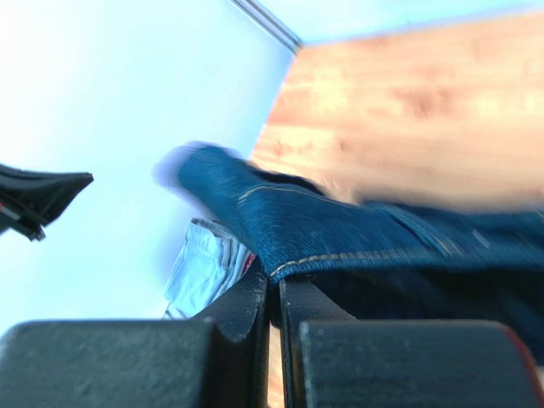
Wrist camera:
### I want to know how far the surface at (56,61) is from the camera. Measure in millimeters. Tell me briefly.
Close to 693 mm.

### whats closer to the camera the surface at (7,25) or the surface at (94,309)
Tell me briefly.
That's the surface at (7,25).

### Give me the range from the camera to the surface at (123,292). Measure in millimeters. Tell me briefly.
The camera is 872 mm from the surface at (123,292).

### Hey, which is nearer the camera, the surface at (123,239) or the surface at (1,124)? Tell me briefly.
Pretty sure it's the surface at (1,124).

### How far away does the surface at (510,147) sit from the point where this was shot, in millimeters? Tell me briefly.
Maybe 462 mm.

### From the surface at (123,239), how far is the surface at (94,309), in millimeters? Tell me briefly.
174 mm or so.

### Distance between the surface at (7,25) and the surface at (1,124) please
Measure in millimeters. Tell me briefly.
Close to 173 mm.

### What's the as-the-crow-flies distance from the surface at (123,292) to the surface at (56,61), in millimeters? Tell me briefly.
Close to 515 mm.

